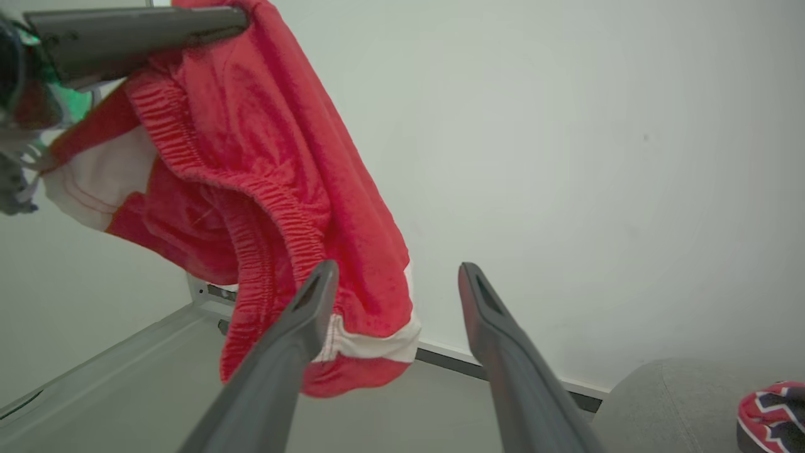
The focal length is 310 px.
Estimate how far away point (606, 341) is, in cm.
62.6
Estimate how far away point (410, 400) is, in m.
0.703
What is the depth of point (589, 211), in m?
0.559
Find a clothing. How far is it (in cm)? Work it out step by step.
Location: (210, 170)
Endpoints: (136, 75), (410, 362)
Size in pixels = sqrt((410 - 136)^2 + (362 - 75)^2) = 397 px
Actual size ≈ 18.8 cm
Distance from the camera = focal length * actual size / size in pixels = 310 * 18.8 / 397 = 14.7 cm
